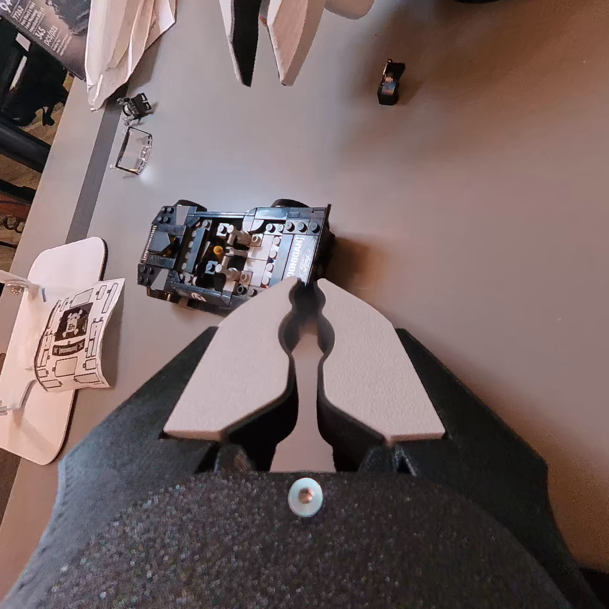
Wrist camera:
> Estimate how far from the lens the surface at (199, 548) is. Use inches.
1.7
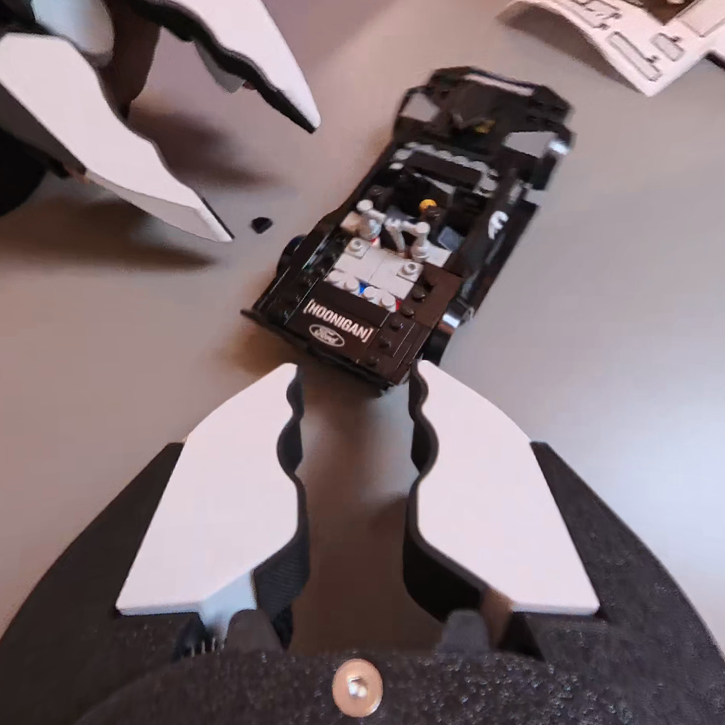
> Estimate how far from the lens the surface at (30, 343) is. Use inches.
7.9
